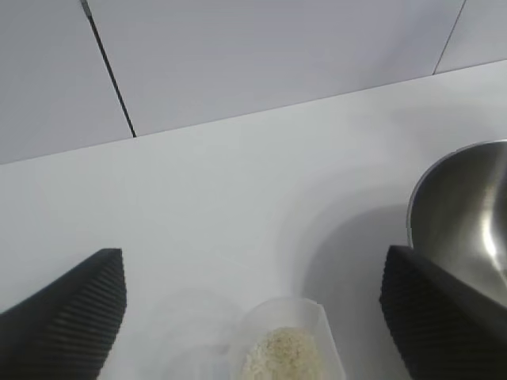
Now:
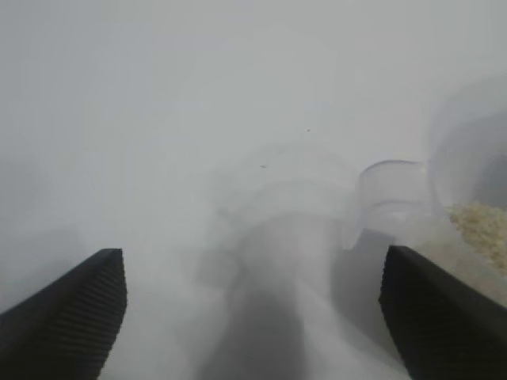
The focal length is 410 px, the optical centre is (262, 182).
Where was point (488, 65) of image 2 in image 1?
[299, 181]
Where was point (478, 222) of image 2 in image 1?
[280, 340]
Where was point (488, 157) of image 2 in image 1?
[303, 262]
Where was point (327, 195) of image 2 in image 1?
[205, 326]
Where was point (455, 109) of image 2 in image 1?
[280, 227]
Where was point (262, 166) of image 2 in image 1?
[159, 317]
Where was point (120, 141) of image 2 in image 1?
hidden
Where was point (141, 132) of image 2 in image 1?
hidden
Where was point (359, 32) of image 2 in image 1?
[209, 174]
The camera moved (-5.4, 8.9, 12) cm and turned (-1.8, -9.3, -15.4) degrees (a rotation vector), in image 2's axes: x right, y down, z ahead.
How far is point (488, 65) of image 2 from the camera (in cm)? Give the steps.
In image 1: (299, 181)
Lens distortion: small
Corrected for the turn = (299, 181) rotated by (1.8, 9.3, 15.4) degrees = (368, 187)
Disparity in y = 187 - 65 = 122 px
Pixels from centre = 187 - 182 = 5 px
Depth = (focal length * move down - pixels from centre * move ahead) / disparity = (410 * 8.9 - 5 * 12) / 122 = (3649 - 60) / 122 = 3589 / 122 = 29.4 cm
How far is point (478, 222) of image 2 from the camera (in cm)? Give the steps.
In image 1: (280, 340)
Lens distortion: small
Corrected for the turn = (280, 340) rotated by (1.8, 9.3, 15.4) degrees = (305, 335)
Disparity in x = 305 - 478 = -173 px
Pixels from centre = 305 - 262 = 43 px
Depth = (focal length * move right - pixels from centre * move ahead) / disparity = (410 * (-5.4) - 43 * 12) / (-173) = (-2214 - 516) / (-173) = -2730 / (-173) = 15.8 cm
